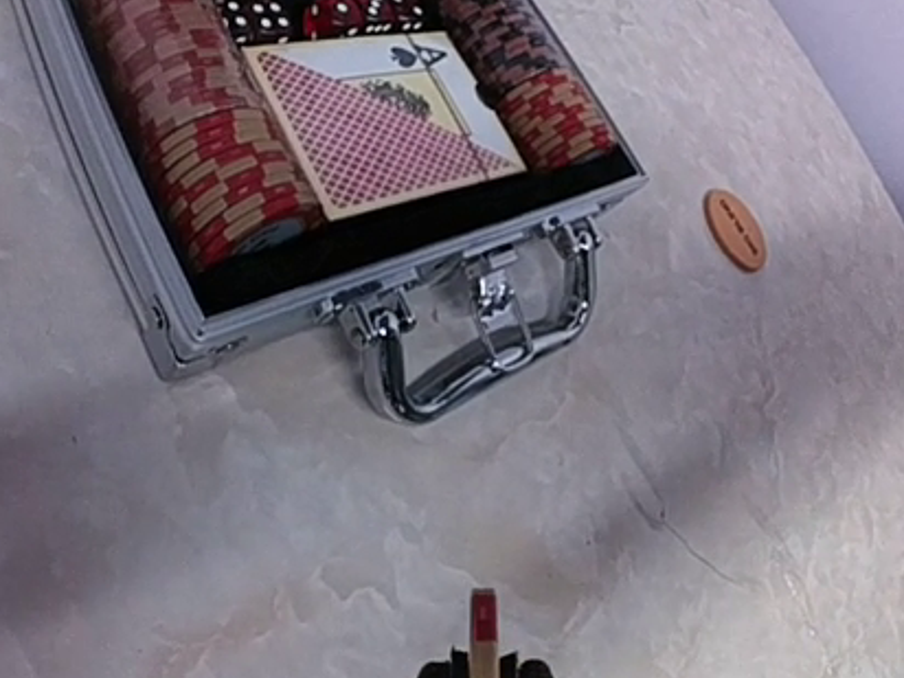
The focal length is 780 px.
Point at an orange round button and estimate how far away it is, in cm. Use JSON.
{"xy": [736, 229], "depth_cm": 39.8}
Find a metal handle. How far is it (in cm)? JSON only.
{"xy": [516, 345], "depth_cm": 25.1}
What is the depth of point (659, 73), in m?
0.435
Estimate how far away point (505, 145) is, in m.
0.274
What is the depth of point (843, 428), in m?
0.391
